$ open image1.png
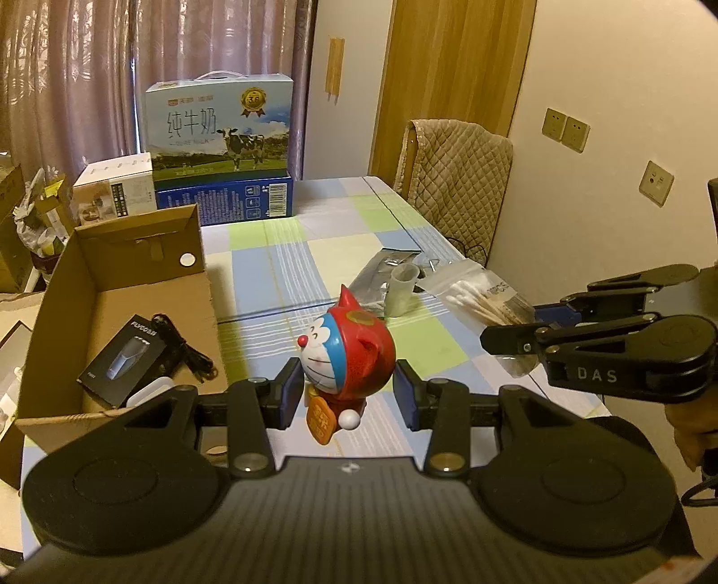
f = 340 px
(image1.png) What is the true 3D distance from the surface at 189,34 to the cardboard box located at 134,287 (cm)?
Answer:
129.2 centimetres
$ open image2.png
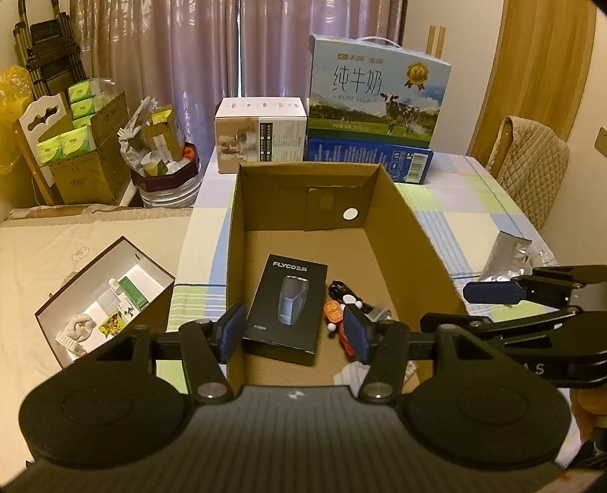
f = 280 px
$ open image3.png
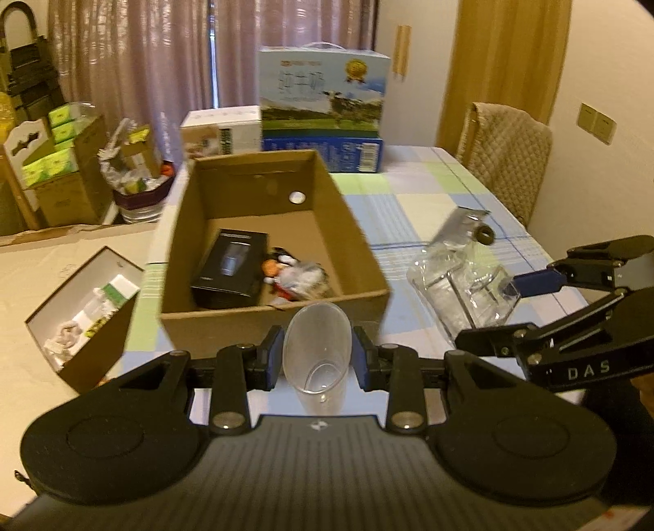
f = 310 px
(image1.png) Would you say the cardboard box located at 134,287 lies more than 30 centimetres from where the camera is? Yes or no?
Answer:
yes
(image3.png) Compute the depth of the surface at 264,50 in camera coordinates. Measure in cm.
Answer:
49.7 centimetres
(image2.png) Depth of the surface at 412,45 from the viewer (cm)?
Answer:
102.0 centimetres
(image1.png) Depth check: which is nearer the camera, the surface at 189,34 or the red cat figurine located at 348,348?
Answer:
the red cat figurine located at 348,348
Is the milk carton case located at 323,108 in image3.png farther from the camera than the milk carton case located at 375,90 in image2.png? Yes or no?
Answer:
yes
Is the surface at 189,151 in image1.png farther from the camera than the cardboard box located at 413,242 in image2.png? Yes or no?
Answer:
yes
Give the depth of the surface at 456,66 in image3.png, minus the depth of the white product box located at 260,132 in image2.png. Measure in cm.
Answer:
19.3 centimetres
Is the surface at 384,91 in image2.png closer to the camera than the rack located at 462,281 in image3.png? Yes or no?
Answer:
no
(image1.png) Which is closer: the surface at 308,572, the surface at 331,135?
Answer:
the surface at 308,572
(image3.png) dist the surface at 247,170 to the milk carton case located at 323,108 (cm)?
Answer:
23.9 centimetres
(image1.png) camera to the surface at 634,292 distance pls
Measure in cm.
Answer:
14.3 centimetres
